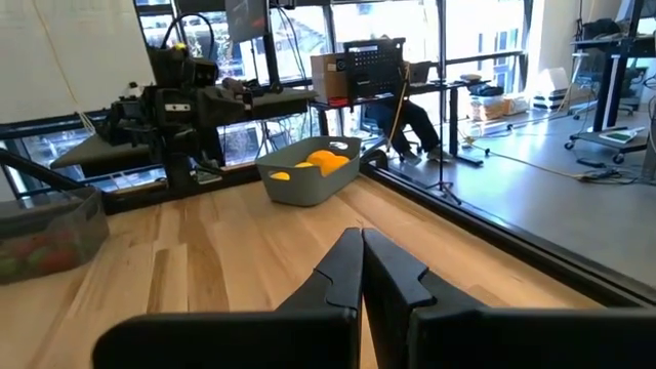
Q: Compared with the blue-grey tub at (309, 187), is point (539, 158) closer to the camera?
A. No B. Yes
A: A
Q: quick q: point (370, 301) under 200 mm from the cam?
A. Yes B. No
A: A
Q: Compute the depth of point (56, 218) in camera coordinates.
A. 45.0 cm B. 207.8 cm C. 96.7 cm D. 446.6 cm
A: A
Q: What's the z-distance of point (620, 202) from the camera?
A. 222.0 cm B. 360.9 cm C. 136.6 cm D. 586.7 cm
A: A
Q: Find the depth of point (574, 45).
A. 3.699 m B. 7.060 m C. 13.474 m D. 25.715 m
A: A
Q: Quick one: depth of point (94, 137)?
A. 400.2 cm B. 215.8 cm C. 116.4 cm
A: C
